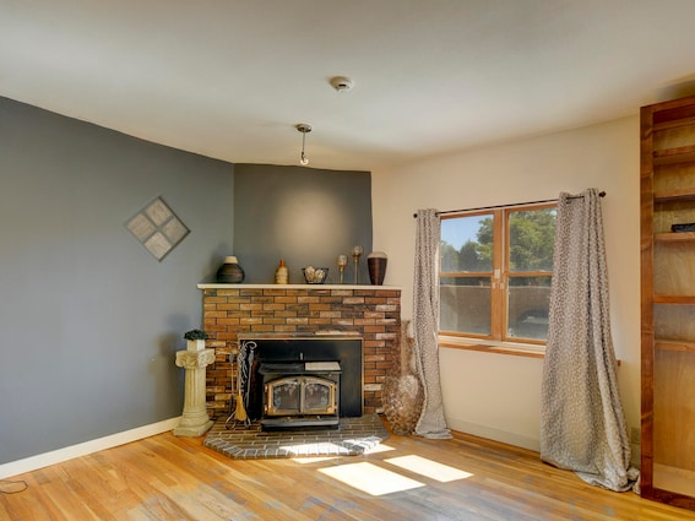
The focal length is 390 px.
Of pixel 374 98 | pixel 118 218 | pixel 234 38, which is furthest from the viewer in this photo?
pixel 118 218

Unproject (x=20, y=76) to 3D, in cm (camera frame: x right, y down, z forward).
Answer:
(-194, -109, 228)

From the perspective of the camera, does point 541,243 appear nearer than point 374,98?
No

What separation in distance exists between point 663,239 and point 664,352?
31.6 inches

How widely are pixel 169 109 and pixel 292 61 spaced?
1.14m

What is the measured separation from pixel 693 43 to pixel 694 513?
101 inches

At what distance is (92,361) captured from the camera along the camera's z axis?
298 cm

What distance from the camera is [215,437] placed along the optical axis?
322cm

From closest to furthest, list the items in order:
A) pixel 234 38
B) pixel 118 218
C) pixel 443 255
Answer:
pixel 234 38 < pixel 118 218 < pixel 443 255

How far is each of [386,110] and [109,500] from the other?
3053 mm

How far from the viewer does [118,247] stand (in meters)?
3.16

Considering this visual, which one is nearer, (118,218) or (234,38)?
(234,38)

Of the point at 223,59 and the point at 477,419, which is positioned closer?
the point at 223,59

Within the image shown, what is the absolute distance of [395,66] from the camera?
7.03 ft

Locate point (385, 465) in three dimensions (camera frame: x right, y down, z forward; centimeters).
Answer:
(28, 149, 283)

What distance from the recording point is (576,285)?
9.37 ft

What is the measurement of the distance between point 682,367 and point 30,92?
4637mm

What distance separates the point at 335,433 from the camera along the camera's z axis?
334 centimetres

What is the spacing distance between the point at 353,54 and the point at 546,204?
2028 millimetres

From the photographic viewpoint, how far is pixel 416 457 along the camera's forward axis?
116 inches

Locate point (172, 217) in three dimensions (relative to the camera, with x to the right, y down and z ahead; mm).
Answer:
(-1604, -393, 3533)

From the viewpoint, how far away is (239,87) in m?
2.39

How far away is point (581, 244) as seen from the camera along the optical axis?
9.39 ft
